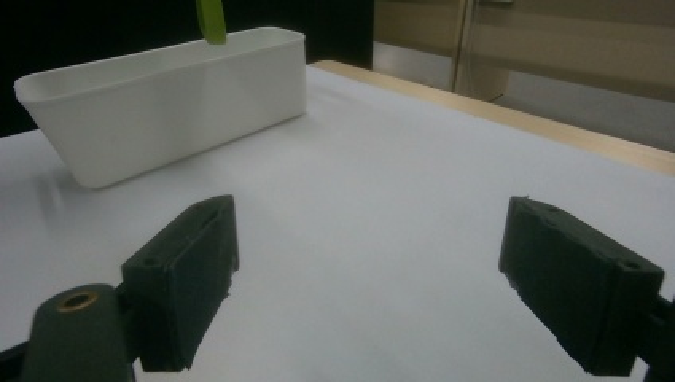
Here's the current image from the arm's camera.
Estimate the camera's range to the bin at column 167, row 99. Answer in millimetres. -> 334 millimetres.
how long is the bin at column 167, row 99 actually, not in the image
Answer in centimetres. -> 26 centimetres.
